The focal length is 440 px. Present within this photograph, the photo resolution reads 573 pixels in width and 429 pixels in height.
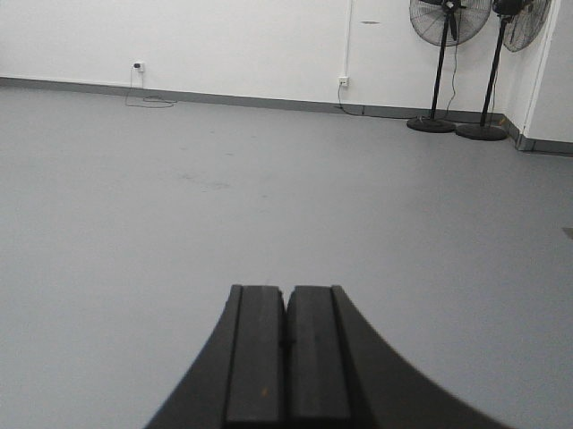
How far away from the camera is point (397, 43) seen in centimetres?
380.6

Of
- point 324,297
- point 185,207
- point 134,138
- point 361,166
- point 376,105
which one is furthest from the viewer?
point 376,105

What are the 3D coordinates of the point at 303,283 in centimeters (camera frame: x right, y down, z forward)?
(7.2, 28.6, 153.9)

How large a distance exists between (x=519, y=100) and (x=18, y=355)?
3534mm

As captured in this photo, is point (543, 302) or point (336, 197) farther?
point (336, 197)

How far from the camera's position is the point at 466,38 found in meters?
3.536

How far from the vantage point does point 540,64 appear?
300.6 centimetres

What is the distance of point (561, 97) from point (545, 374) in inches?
93.56

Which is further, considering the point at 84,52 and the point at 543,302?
the point at 84,52

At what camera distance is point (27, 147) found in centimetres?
308.5

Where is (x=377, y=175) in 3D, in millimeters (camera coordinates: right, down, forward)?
(582, -164, 2705)

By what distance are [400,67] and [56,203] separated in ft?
9.726

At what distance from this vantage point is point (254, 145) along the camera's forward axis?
321.5cm

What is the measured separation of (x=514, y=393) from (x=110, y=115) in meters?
3.691

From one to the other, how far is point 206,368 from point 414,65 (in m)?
4.105

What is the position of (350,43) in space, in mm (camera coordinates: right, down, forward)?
(602, -1410, 3905)

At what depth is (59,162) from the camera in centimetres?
281.7

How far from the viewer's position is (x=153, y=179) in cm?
258.1

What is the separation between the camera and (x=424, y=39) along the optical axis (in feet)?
12.088

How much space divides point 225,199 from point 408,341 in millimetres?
1266

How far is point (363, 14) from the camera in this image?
3791mm

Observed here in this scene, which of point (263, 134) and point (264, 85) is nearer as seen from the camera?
point (263, 134)

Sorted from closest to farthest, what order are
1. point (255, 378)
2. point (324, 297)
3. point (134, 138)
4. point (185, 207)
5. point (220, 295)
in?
1. point (255, 378)
2. point (324, 297)
3. point (220, 295)
4. point (185, 207)
5. point (134, 138)
